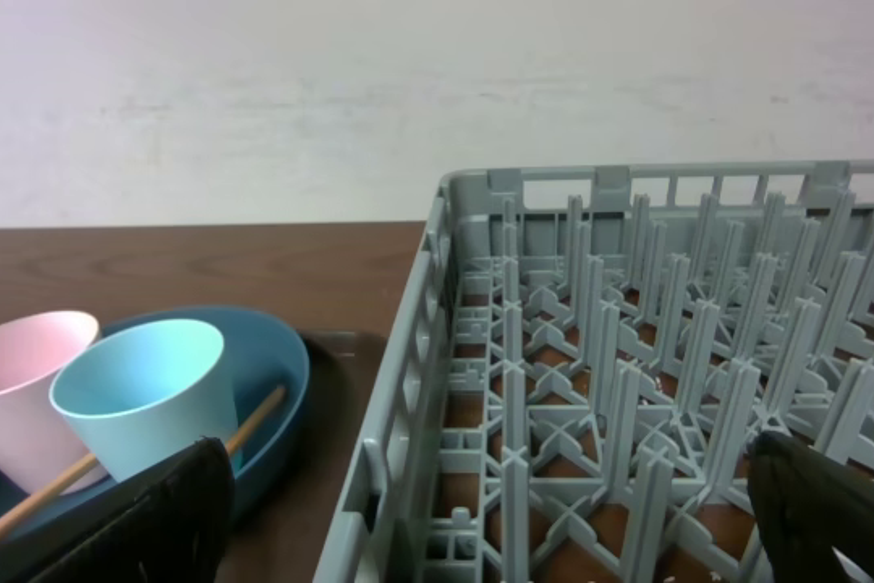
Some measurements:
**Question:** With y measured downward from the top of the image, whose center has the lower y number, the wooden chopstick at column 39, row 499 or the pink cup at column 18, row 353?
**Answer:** The pink cup.

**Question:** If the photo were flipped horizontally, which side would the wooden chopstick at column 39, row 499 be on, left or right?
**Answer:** Right.

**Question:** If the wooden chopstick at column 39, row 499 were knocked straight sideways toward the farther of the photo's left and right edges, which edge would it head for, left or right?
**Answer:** Right.

